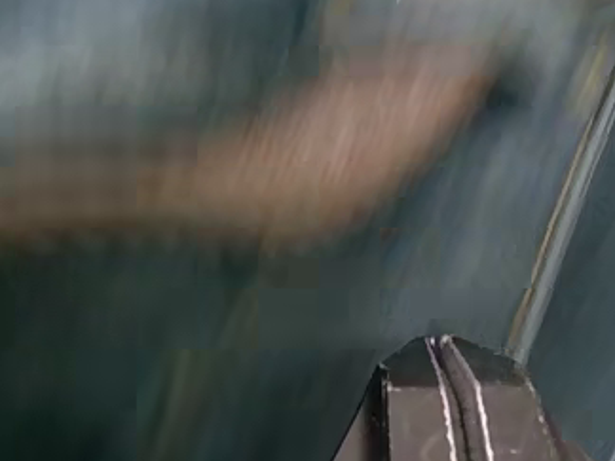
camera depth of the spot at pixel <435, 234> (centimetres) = 10.8
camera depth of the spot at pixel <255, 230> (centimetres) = 10.4
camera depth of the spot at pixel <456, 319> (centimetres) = 10.5
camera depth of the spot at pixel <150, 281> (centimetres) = 9.9
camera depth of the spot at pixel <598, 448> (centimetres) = 10.0
